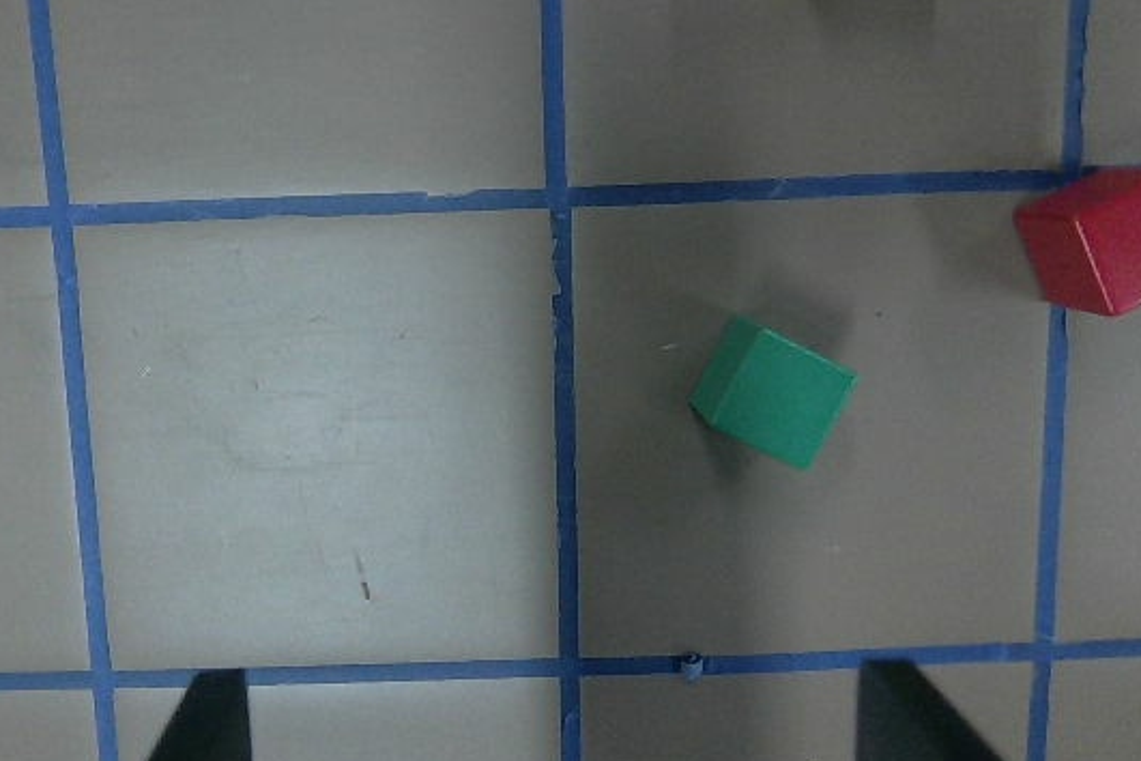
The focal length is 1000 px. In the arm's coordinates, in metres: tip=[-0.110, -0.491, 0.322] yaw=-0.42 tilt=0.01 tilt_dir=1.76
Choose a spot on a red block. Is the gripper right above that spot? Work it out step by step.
Red block: at (1086, 233)
Where the gripper would land: (503, 377)
Gap right in the image: about 0.249 m
Gap up in the image: about 0.065 m
Image right, in the arm's axes = (cos(yaw), sin(yaw)) = (cos(-0.42), sin(-0.42)) = (0.913, -0.408)
Image up, in the arm's axes = (-sin(yaw), cos(yaw)) = (0.408, 0.913)
Move = gap right * image right + gap up * image up = 0.249 * (0.913, -0.408) + 0.065 * (0.408, 0.913) = (0.254, -0.042) m
Target = tip + move = (-0.110, -0.491) + (0.254, -0.042) = (0.144, -0.533) m
Length of the move = sqrt(0.254^2 + (-0.042)^2) = 0.257 m
Lined up (within 0.02 m)? 0.257 >= 0.02, so no
